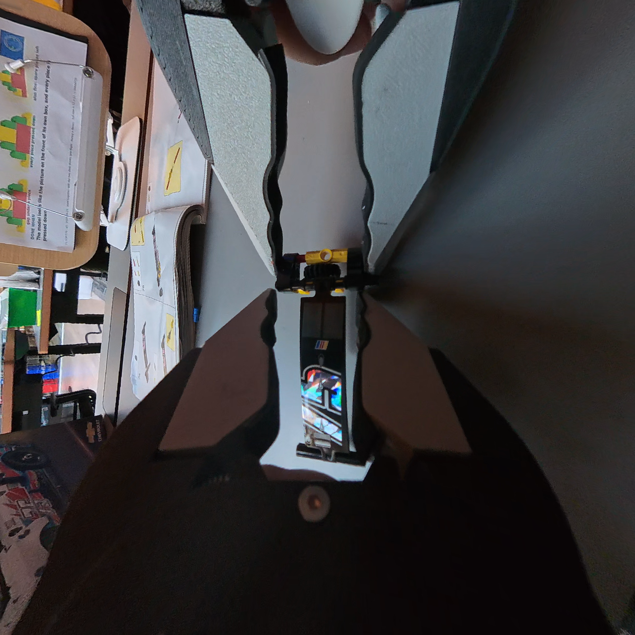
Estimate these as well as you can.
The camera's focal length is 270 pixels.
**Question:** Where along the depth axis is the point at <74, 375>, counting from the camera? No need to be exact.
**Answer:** 473 cm

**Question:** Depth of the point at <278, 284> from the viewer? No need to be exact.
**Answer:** 15 cm

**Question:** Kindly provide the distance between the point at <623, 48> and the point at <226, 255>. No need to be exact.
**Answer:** 25 cm

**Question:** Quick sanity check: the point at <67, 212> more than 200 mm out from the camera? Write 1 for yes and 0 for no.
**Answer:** 1

